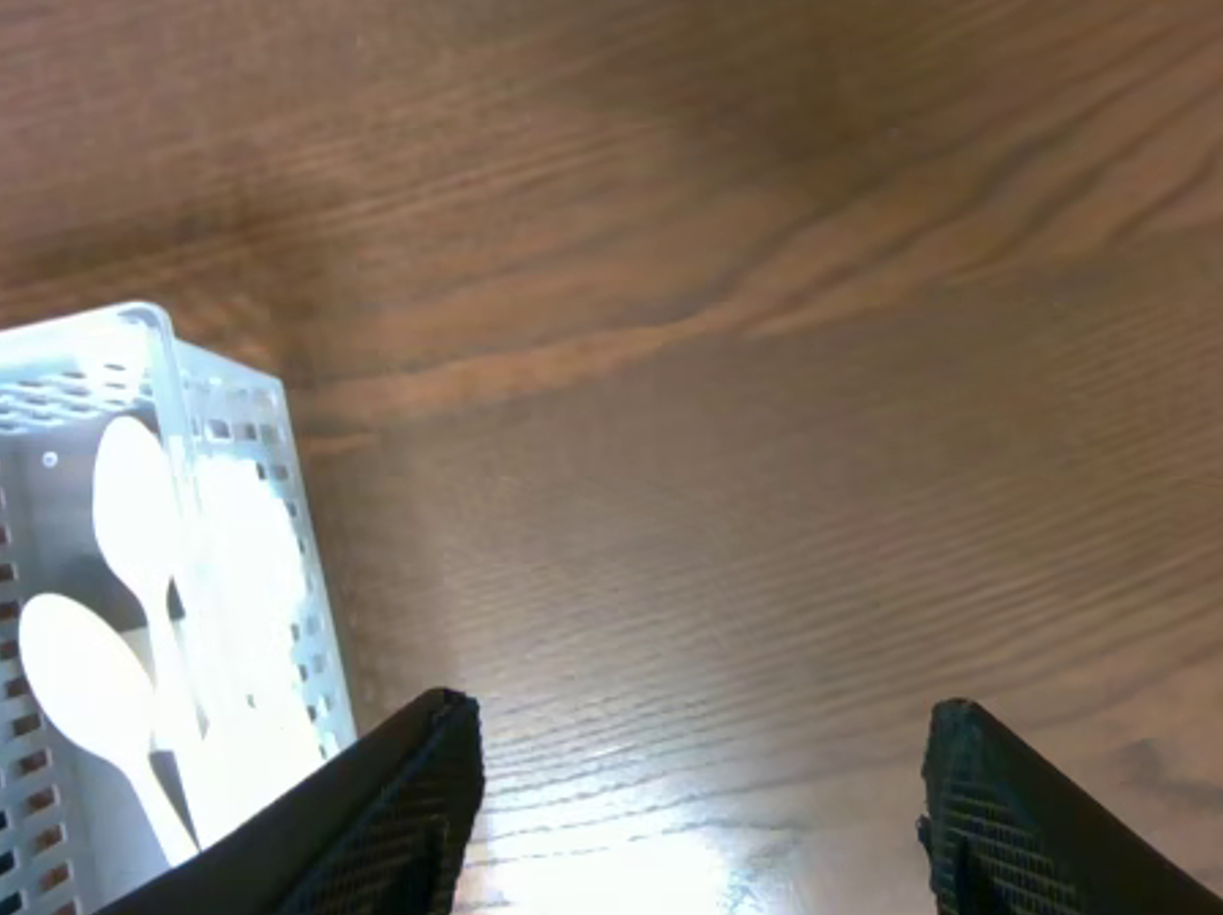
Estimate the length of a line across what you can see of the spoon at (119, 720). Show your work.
True size ~ 2.9 cm
Edge pixels: (83, 748), (153, 696)
Size in the image = sqrt((153 - 83)**2 + (748 - 696)**2) = 87 px
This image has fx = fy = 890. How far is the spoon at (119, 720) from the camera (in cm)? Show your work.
Distance from the camera = focal length * true size / size in the image = 890 * 2.9 / 87 = 29.7 cm
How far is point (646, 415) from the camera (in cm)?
32.8
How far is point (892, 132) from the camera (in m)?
0.33
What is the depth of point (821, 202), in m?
0.33
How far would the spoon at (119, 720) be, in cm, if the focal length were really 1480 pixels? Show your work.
Distance from the camera = focal length * true size / size in the image = 1480 * 2.9 / 87 = 49.3 cm
